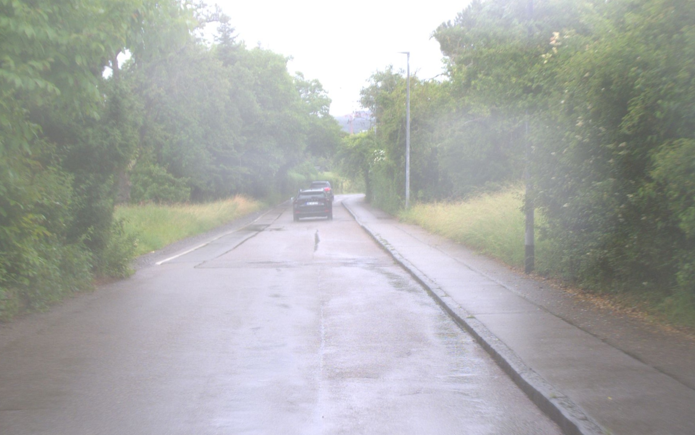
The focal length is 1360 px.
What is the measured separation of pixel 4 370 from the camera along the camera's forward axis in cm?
1143

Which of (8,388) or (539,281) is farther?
(539,281)

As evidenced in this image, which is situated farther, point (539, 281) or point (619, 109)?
point (539, 281)

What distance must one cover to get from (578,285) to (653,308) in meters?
3.67

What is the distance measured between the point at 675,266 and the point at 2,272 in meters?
7.08

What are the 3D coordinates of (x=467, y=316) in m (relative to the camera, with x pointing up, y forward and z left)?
(-1.08, 15.14, -1.33)

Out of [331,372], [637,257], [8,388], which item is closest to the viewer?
[8,388]

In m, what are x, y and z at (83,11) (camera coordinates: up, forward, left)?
(2.48, 16.48, 3.20)

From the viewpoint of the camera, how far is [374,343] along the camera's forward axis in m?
13.2

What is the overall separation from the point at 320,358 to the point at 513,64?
723cm

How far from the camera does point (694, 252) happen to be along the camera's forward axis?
14112 mm

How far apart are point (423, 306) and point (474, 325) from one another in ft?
8.87

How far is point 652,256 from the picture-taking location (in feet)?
48.3

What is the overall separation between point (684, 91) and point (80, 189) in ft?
29.5

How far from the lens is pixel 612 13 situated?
16.0 meters

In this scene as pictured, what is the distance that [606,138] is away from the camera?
1470 cm

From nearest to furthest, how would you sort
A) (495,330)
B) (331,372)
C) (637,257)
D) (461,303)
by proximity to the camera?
(331,372) → (495,330) → (637,257) → (461,303)

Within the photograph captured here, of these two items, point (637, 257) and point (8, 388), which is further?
point (637, 257)

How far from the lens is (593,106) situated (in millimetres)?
15200

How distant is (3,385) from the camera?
1038 centimetres

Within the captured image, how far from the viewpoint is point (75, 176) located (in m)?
20.4

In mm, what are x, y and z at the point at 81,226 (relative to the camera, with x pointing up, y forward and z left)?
(-131, 19905, 3891)

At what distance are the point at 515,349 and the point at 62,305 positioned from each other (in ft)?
21.3
